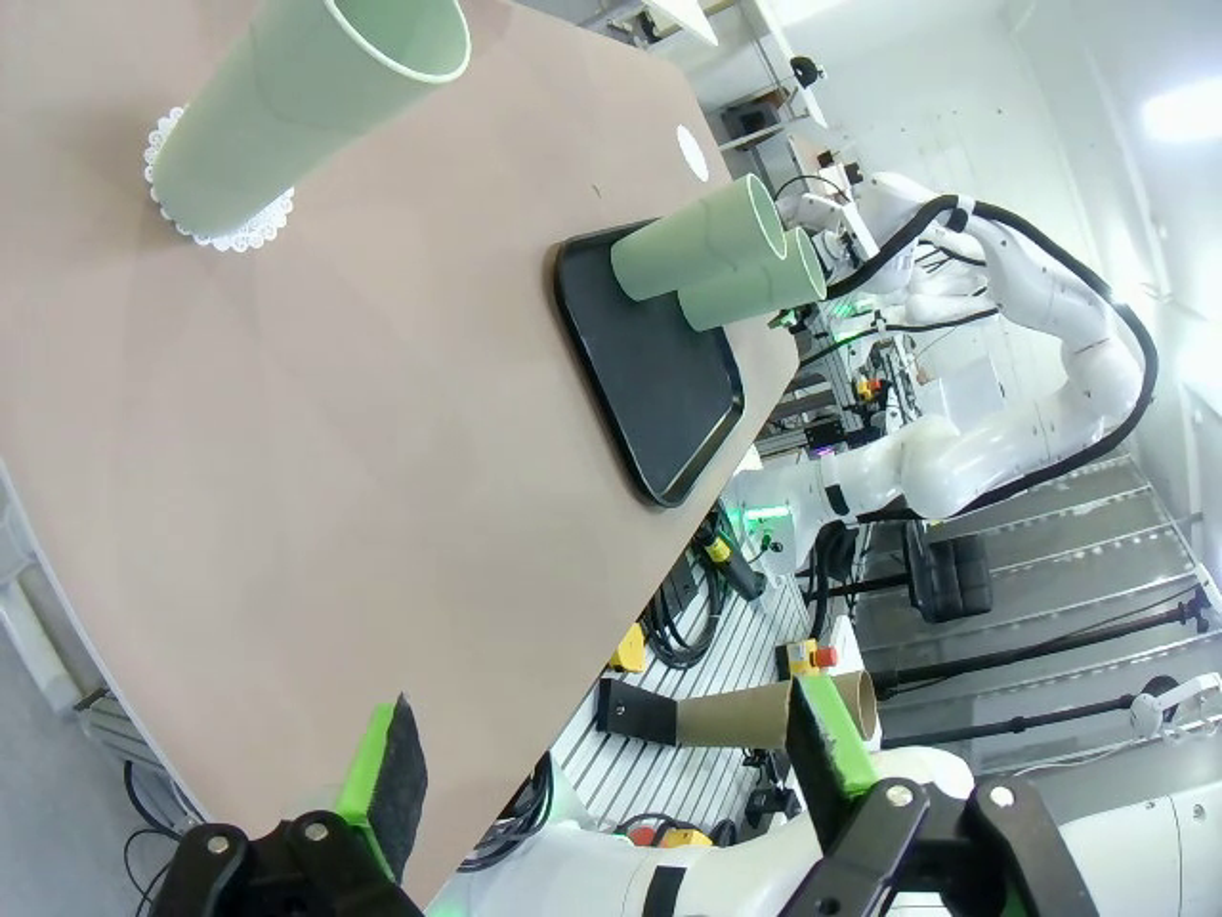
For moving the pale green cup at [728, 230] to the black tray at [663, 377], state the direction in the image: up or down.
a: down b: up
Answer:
a
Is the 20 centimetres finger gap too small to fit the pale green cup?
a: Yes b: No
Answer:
b
